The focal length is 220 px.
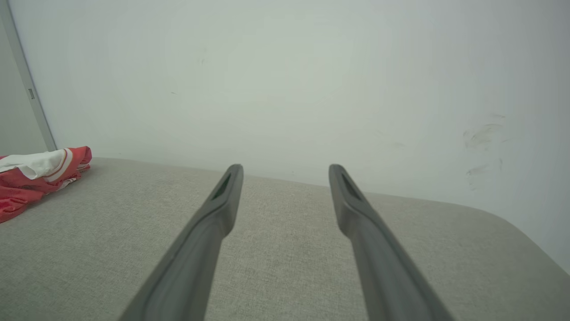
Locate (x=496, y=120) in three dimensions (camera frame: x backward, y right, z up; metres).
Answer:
(-0.491, 0.504, 0.088)

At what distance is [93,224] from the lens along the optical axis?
0.32 meters

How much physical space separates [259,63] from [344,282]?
1.687 feet

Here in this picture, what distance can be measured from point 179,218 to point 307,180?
388 millimetres

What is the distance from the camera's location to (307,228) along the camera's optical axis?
0.33 m

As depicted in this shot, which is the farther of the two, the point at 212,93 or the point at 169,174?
the point at 212,93

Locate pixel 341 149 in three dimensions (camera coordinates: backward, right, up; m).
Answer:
(-0.593, 0.159, 0.024)

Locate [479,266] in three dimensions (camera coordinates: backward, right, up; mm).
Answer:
(-282, 267, -148)

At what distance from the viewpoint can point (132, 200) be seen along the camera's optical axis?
14.83 inches

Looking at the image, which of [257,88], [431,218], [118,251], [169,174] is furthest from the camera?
[257,88]

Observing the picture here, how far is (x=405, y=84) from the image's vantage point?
1.664ft

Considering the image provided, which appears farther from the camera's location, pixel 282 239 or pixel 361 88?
pixel 361 88

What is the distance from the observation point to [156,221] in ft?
1.08

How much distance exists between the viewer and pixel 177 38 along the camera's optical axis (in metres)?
0.58

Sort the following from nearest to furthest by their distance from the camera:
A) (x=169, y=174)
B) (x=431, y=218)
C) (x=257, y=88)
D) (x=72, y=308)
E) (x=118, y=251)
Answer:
(x=72, y=308), (x=118, y=251), (x=431, y=218), (x=169, y=174), (x=257, y=88)

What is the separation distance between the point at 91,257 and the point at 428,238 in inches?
18.61

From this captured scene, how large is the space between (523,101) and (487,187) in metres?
0.22

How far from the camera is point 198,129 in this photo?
26.02 inches

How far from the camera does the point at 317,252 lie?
0.29m

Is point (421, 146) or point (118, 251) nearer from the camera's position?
point (118, 251)

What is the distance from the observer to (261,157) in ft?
2.14

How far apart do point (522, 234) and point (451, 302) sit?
28.2cm

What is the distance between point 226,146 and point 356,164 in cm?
38.5
